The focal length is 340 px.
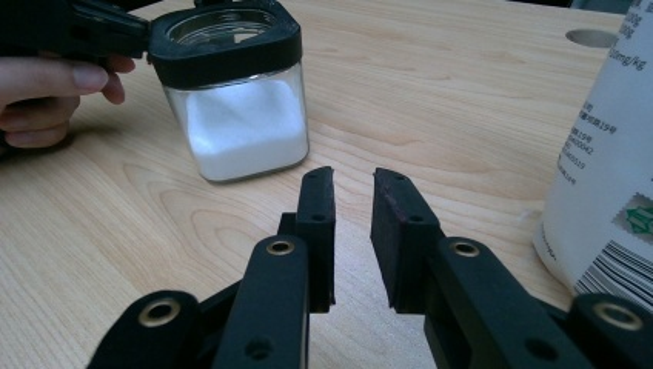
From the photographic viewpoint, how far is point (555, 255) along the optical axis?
0.140 meters

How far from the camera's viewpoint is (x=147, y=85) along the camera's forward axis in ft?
1.013

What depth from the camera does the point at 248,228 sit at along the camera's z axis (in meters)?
0.179

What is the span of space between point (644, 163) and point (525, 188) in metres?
0.093

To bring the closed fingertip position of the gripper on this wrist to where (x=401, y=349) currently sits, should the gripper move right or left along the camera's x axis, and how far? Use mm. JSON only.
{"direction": "right", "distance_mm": 21}

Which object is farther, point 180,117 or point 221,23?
point 221,23

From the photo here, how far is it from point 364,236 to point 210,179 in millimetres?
97

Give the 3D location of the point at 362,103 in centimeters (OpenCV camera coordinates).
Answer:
(2.9, -6.3, 26.4)

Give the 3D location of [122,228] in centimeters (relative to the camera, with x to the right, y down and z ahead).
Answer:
(-11.3, 2.4, 18.4)

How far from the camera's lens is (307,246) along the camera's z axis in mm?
76

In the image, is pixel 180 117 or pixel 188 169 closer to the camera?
pixel 180 117

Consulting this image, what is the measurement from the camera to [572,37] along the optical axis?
33.5 cm

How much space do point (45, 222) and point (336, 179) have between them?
0.170 metres

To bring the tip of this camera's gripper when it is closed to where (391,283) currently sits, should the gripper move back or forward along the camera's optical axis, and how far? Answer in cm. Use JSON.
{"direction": "back", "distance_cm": 3.0}

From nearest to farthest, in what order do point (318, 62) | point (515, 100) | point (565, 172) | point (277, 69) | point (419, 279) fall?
point (419, 279), point (565, 172), point (277, 69), point (515, 100), point (318, 62)

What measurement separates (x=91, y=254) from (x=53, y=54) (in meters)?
0.117

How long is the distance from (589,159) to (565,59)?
0.812 ft

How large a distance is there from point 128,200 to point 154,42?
9.5cm

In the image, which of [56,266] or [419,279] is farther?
[56,266]

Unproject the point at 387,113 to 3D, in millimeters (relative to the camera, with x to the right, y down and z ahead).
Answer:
(46, -54, 252)

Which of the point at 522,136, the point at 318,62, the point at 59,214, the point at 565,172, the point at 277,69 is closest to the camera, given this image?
the point at 565,172

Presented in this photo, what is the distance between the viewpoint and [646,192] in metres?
0.101

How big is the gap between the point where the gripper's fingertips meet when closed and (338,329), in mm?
59

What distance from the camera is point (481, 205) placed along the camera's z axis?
18.3cm

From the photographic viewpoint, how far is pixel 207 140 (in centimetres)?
18.1

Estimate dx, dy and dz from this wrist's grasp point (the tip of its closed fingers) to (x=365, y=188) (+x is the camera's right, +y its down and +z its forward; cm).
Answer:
(1.4, -0.4, 8.4)

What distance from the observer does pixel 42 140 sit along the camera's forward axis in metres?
0.225
